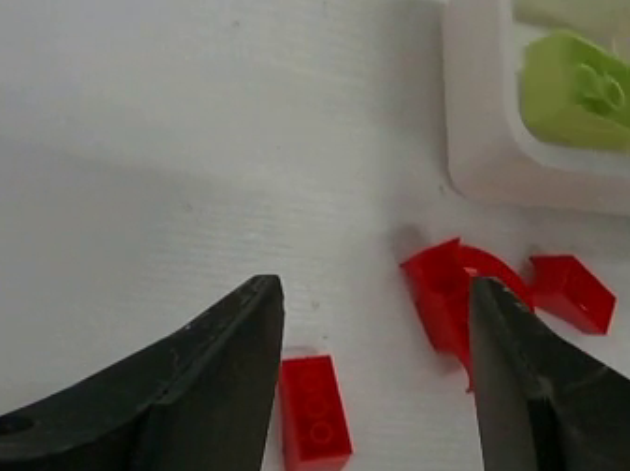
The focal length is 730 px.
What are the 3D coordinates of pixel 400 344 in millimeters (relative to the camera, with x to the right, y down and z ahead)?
(29, 36, 242)

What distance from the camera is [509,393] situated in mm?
94

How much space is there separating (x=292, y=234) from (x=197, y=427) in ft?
0.49

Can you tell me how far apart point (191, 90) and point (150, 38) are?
0.02 m

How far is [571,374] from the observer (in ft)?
0.29

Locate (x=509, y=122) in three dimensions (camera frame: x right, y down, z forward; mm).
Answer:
(55, -32, 201)

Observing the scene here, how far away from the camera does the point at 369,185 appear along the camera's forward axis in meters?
0.25

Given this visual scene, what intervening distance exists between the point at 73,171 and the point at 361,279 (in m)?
0.10

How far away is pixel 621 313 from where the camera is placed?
0.27 m

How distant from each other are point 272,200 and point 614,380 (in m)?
0.17

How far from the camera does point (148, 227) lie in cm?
23.1

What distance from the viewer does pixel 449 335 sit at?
0.756 ft

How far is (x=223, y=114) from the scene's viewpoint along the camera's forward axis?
0.809 feet

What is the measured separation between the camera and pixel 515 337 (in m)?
0.10

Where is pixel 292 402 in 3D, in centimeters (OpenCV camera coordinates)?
(-0.6, 4.8, 21.6)

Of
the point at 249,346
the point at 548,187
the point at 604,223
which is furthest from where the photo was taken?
the point at 604,223

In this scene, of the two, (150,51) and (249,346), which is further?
(150,51)

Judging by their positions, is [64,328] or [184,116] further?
[184,116]

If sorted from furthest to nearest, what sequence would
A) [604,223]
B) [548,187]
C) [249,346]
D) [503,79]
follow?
[604,223] > [548,187] > [503,79] > [249,346]

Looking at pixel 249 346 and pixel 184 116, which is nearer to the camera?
pixel 249 346

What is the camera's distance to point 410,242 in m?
0.25

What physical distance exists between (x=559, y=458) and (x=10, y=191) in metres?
0.20

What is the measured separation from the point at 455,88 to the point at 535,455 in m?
0.20
